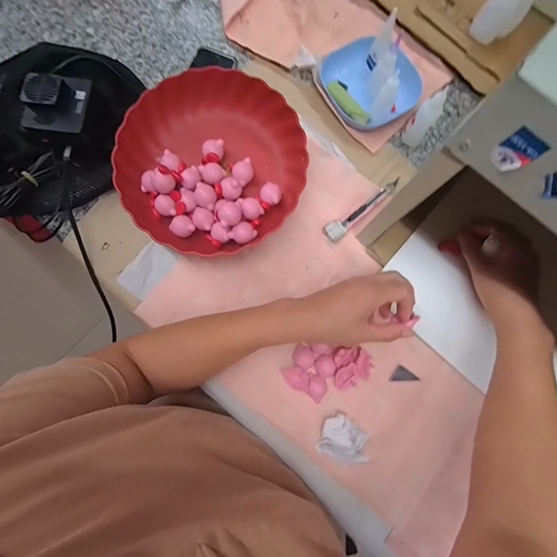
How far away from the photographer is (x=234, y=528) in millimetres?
194

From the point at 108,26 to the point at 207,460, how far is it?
64.9cm

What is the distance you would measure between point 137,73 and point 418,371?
0.605 m

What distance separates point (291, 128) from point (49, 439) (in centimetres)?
39.4

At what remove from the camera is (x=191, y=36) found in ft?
1.565

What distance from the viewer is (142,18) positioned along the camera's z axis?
1.567 ft

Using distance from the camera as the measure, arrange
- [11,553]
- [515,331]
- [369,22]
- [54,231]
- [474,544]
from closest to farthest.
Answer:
[11,553] → [474,544] → [515,331] → [54,231] → [369,22]

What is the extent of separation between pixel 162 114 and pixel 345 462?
0.518m

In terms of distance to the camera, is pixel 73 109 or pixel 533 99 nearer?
pixel 533 99

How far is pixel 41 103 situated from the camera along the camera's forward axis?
0.348m

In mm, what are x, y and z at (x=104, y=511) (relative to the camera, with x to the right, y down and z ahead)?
(-105, 141, 175)

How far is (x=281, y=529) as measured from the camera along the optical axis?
216 millimetres

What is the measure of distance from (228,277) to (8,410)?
251 mm

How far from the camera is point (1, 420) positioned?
18.5cm

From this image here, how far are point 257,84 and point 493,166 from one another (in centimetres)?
31.5

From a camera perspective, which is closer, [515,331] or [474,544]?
[474,544]

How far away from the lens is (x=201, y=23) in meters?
0.479

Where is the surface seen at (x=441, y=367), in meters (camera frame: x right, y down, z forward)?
(0.218, 0.119, 0.388)

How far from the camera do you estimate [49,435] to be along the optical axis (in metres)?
0.189

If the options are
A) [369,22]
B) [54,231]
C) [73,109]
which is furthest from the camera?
[369,22]

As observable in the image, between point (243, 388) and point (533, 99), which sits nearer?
point (533, 99)

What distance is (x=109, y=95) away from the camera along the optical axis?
38.5 cm

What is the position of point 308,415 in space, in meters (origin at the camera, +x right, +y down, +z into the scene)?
(0.038, 0.175, 0.371)
